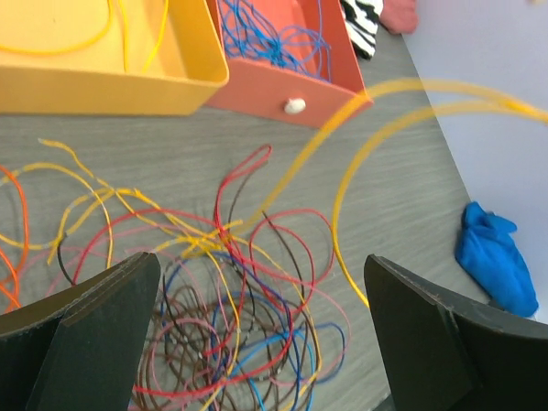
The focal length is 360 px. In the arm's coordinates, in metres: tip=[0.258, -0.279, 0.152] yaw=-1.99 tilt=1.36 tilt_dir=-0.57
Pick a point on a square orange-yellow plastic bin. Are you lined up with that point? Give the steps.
Square orange-yellow plastic bin: at (86, 80)
Where the gripper would land if lowered vertically: (150, 314)
Offset right in the image ≈ -0.077 m
Offset up in the image ≈ 0.126 m
Image right, in the arm's axes = (cos(yaw), sin(yaw)) = (cos(-1.99), sin(-1.99)) = (-0.407, -0.913)
Image up, in the arm's axes = (-sin(yaw), cos(yaw)) = (0.913, -0.407)
Move = offset right * image right + offset up * image up = -0.077 * (-0.407, -0.913) + 0.126 * (0.913, -0.407) = (0.146, 0.019) m
New position = tip + move = (0.258, -0.279) + (0.146, 0.019) = (0.404, -0.260) m
Length of the move = sqrt(0.146^2 + 0.019^2) = 0.147 m
Lined up (within 0.02 m)? 0.147 >= 0.02, so no
